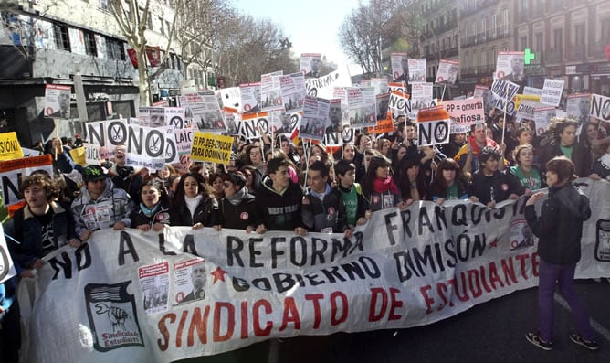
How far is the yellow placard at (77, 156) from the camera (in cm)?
836.7
